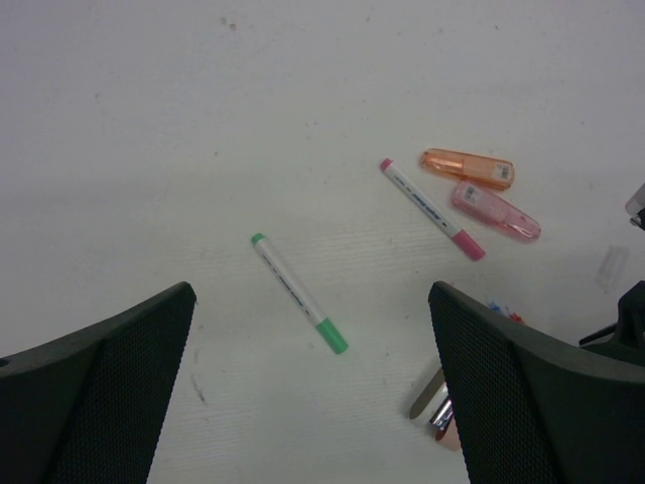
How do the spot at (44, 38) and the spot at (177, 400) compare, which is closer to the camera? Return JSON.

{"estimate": "spot at (177, 400)"}

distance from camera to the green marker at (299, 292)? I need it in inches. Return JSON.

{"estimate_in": 13.0}

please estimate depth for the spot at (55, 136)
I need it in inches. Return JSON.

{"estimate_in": 13.7}

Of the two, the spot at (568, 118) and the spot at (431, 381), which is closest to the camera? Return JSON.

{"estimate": "spot at (431, 381)"}

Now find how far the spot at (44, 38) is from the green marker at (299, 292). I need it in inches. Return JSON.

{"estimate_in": 13.3}

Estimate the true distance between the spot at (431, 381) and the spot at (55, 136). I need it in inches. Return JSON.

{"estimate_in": 15.4}

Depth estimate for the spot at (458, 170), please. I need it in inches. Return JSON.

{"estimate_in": 14.0}

